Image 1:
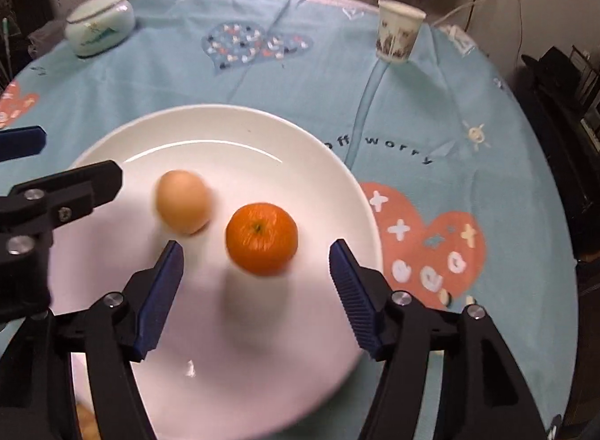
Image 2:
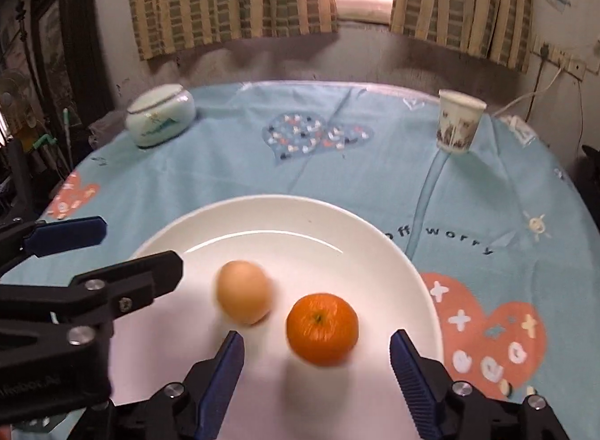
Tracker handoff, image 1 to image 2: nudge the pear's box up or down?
Down.
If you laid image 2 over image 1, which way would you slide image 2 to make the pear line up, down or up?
Up.
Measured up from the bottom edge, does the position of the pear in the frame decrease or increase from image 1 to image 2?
Decrease.
